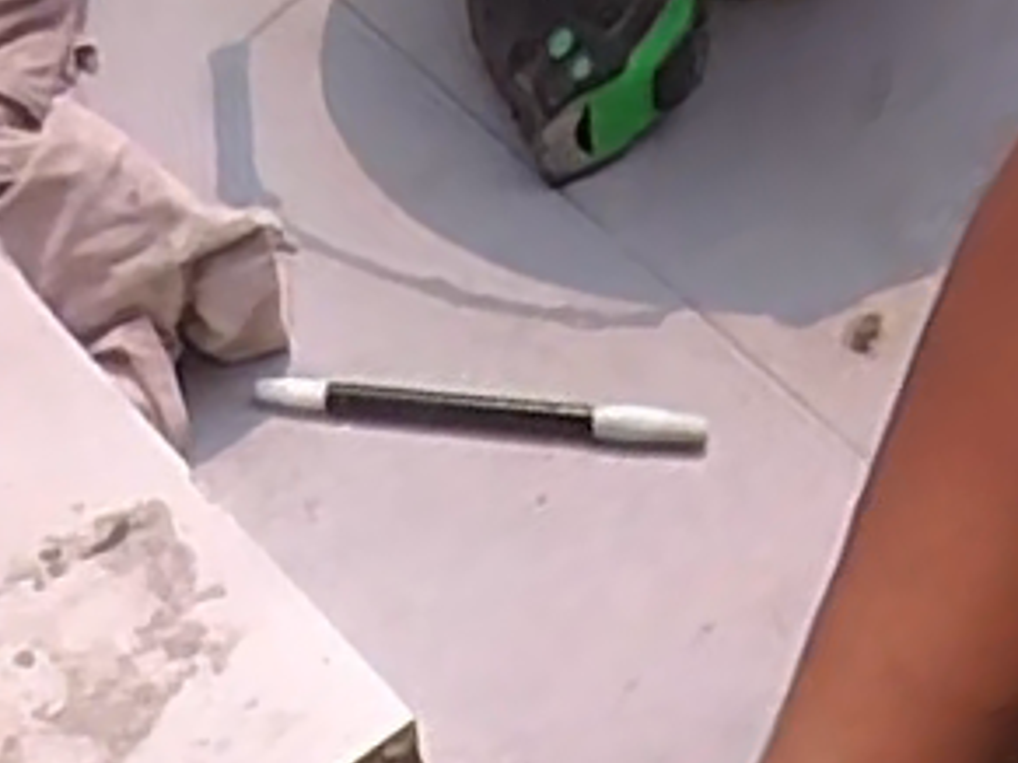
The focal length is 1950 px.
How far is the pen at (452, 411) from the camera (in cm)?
63.2
